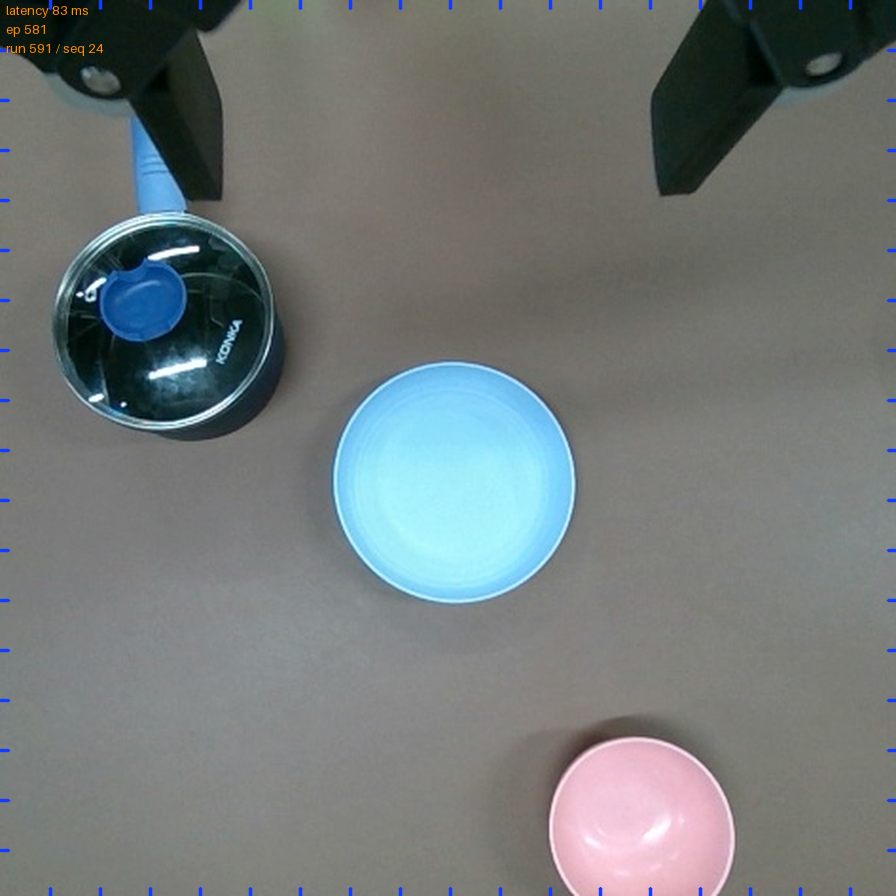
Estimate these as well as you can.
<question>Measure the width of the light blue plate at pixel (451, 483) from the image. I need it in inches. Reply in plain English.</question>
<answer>About 7.9 in across.</answer>
